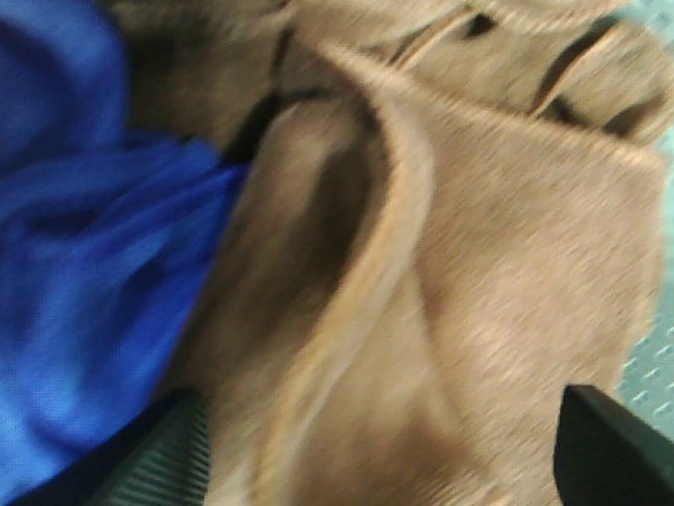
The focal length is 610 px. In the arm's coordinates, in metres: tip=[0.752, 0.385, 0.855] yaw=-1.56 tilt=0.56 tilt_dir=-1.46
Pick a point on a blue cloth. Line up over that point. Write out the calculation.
Blue cloth: at (105, 216)
Spot straight below the gripper: (352, 406)
Error right in the image ≈ -0.041 m
Error up in the image ≈ 0.040 m
Image right, in the arm's axes = (cos(yaw), sin(yaw)) = (cos(-1.56), sin(-1.56)) = (0.011, -1.000)
Image up, in the arm's axes = (-sin(yaw), cos(yaw)) = (1.000, 0.011)
Move = error right × image right + error up × image up = -0.041 × (0.011, -1.000) + 0.040 × (1.000, 0.011) = (0.040, 0.041) m
New position = tip + move = (0.752, 0.385) + (0.040, 0.041) = (0.792, 0.426) m
Distance to move = √(0.040² + 0.041²) = 0.057 m
Lined up to begin with (within 0.02 m)? 0.057 ≥ 0.02, so no
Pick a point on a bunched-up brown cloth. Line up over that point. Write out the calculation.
Bunched-up brown cloth: at (441, 253)
Spot straight below the gripper: (352, 406)
Error right in the image ≈ 0.059 m
Error up in the image ≈ 0.014 m
Image right, in the arm's axes = (cos(yaw), sin(yaw)) = (cos(-1.56), sin(-1.56)) = (0.011, -1.000)
Image up, in the arm's axes = (-sin(yaw), cos(yaw)) = (1.000, 0.011)
Move = error right × image right + error up × image up = 0.059 × (0.011, -1.000) + 0.014 × (1.000, 0.011) = (0.015, -0.059) m
New position = tip + move = (0.752, 0.385) + (0.015, -0.059) = (0.767, 0.326) m
Distance to move = √(0.015² + (-0.059)²) = 0.061 m
Lined up to begin with (within 0.02 m)? 0.061 ≥ 0.02, so no
